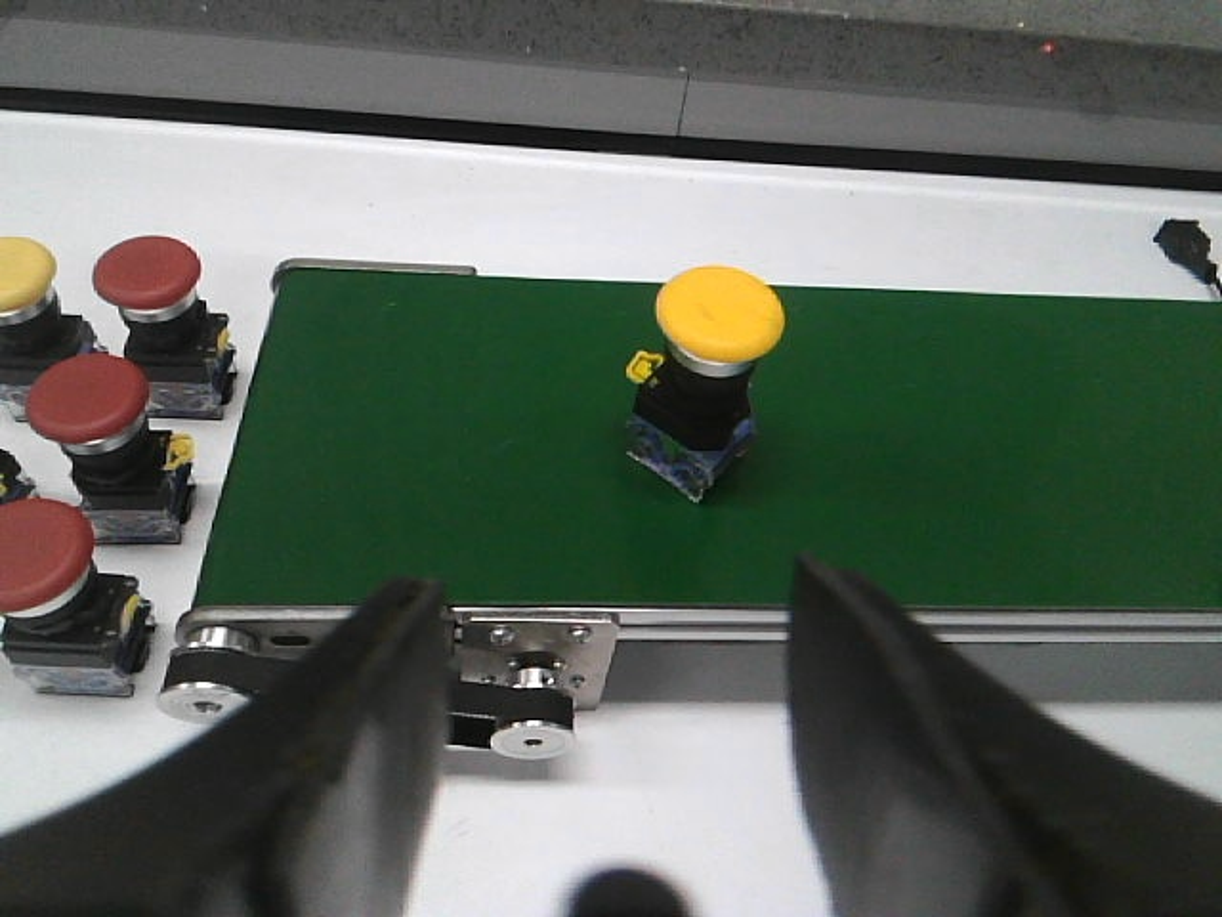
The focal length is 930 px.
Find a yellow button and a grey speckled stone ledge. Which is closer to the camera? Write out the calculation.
Yellow button: pixel (718, 314), depth ≈ 26.4 cm
Grey speckled stone ledge: pixel (783, 71), depth ≈ 51.4 cm
Compare the depths: 26.4 < 51.4
Answer: yellow button
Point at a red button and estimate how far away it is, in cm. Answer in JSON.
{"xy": [149, 272], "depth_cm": 35.4}
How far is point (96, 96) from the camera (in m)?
0.53
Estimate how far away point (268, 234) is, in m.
0.48
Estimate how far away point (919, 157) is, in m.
0.57
